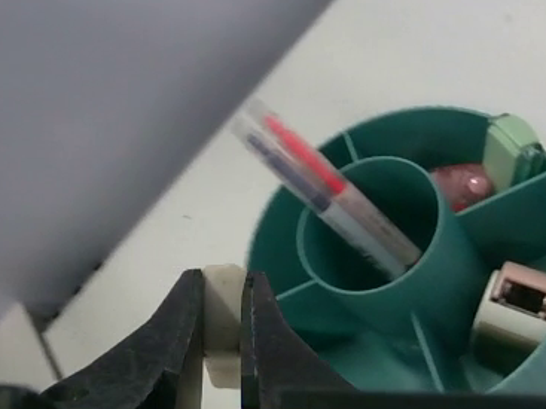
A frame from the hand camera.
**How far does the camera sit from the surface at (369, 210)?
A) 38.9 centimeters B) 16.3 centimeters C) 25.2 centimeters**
C)

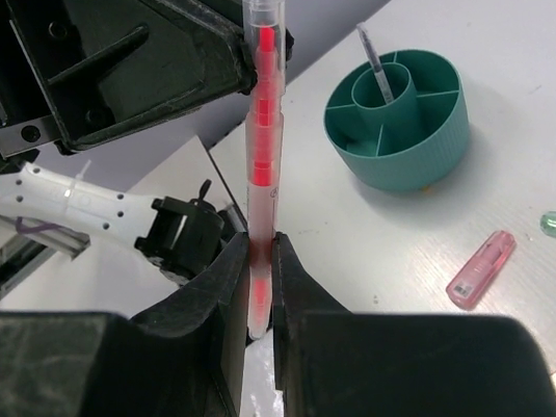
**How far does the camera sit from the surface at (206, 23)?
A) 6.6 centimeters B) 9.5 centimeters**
B)

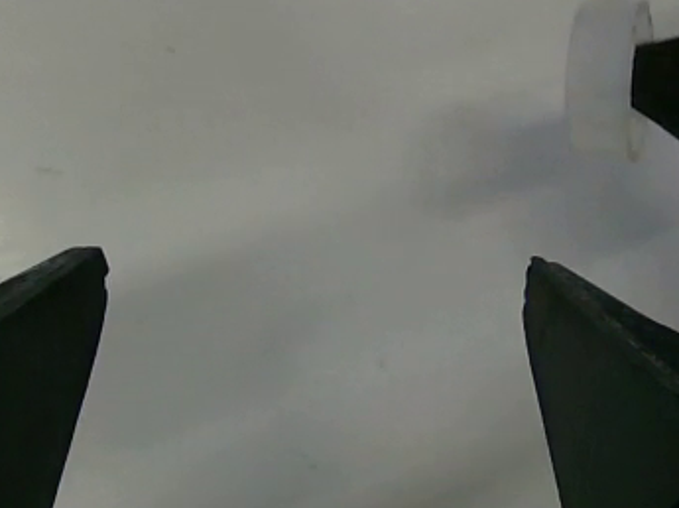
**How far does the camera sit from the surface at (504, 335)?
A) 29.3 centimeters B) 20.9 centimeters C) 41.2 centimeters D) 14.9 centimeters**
C)

